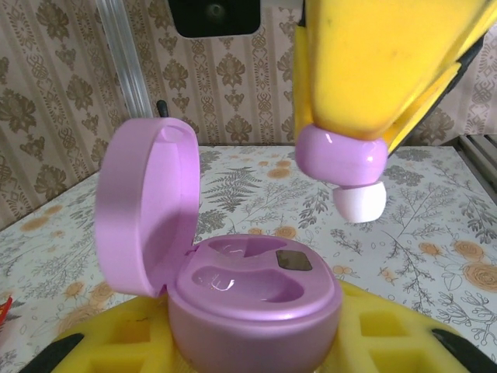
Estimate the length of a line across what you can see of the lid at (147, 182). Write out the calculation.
Actual size ≈ 3.5 cm
Edge pixels: (141, 295), (152, 118)
Apparent size = √((152 - 141)² + (295 - 118)²) = 177 px
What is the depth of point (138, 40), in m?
0.702
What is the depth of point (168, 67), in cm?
71.3
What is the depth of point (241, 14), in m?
0.135
